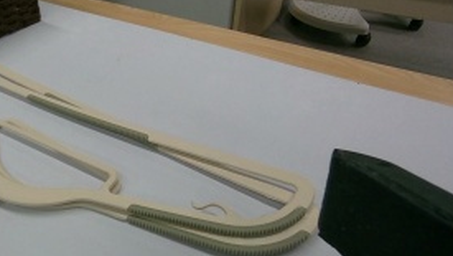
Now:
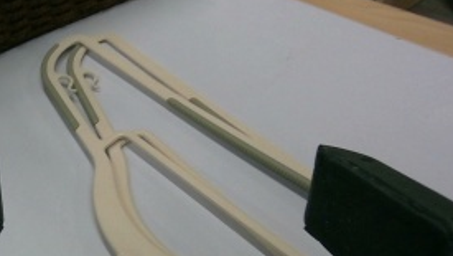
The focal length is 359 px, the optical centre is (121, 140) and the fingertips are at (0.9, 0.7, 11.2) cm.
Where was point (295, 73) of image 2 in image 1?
[122, 68]
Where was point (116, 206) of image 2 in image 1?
out of view
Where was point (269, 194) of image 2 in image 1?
[96, 140]
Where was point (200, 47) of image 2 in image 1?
[56, 61]
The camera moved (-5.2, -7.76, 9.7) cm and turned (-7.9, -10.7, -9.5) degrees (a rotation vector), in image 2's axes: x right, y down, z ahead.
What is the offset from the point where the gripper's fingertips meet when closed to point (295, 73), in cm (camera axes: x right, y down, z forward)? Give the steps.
Same point in image 1: (122, 68)
Lens distortion: small
Corrected for the turn = (122, 68) rotated by (7.9, 10.7, 9.5) degrees = (208, 20)
Shift in x = 208 - 295 = -87 px
Pixels from centre = 208 - 121 = 87 px
Depth = (focal length * move right - pixels from centre * move ahead) / shift = (359 * (-5.2) - 87 * 9.7) / (-87) = (-1866.8 - 843.9) / (-87) = -2710.7 / (-87) = 31.2 cm
Right of the camera = (x - centre x) * depth / focal length = (295 - 121) * 31.2 / 359 = 15.1 cm
Down from the camera = (y - centre y) * depth / focal length = (73 - 140) * 31.2 / 359 = -5.8 cm
From the fingertips = (right, down, depth) - fingertips = (15.1, -5.8, 31.2) - (0.9, 0.7, 11.2) = (14.2, -6.5, 20.0) cm
If I closed now, would that point be between the fingertips? no
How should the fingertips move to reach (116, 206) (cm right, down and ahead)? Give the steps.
Same point in image 1: out of view, so can't triangulate
Depth by eye: about 22.7 cm
Right of the camera = (x - centre x) * depth / focal length = (116 - 121) * 22.7 / 359 = -0.3 cm
Down from the camera = (y - centre y) * depth / focal length = (206 - 140) * 22.7 / 359 = 4.2 cm
From the fingertips = (right, down, depth) - fingertips = (-0.3, 4.2, 22.7) - (0.9, 0.7, 11.2) = (-1.2, 3.5, 11.5) cm
If I closed now, would that point be between the fingertips? no
